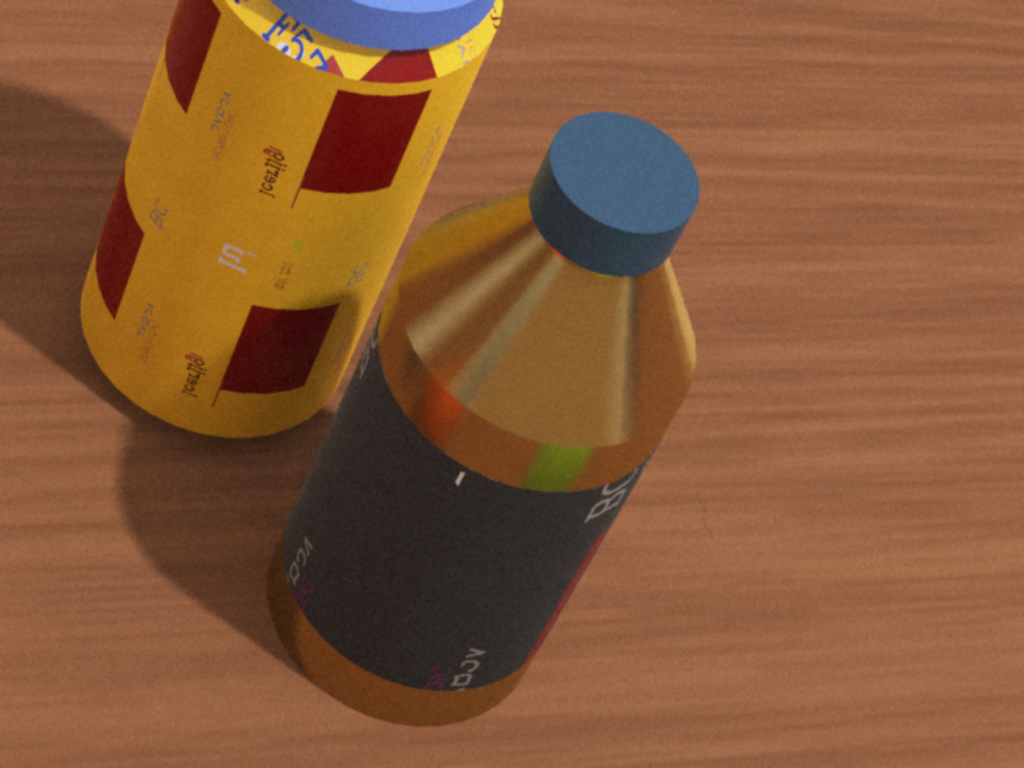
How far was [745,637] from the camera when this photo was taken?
747mm

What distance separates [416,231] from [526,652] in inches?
5.42

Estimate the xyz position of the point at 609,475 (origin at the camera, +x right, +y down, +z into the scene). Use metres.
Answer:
(0.019, 0.018, 0.640)

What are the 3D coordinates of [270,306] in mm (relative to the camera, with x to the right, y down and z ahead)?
(-52, -17, 692)

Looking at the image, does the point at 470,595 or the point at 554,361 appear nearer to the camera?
the point at 554,361

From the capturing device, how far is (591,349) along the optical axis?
0.62 metres

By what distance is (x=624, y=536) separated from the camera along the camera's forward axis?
2.474 ft

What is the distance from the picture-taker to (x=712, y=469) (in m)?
0.78

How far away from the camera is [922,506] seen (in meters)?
0.79

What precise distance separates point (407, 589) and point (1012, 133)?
0.29 metres

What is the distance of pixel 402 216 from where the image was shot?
68.7 centimetres

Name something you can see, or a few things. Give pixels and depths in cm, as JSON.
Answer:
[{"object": "bottle", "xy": [492, 431], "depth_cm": 62.4}]

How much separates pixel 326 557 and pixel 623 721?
86mm

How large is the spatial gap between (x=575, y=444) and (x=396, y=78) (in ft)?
0.27

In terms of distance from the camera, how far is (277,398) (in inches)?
28.37

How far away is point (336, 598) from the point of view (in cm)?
68.1

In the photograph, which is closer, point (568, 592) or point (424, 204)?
point (568, 592)
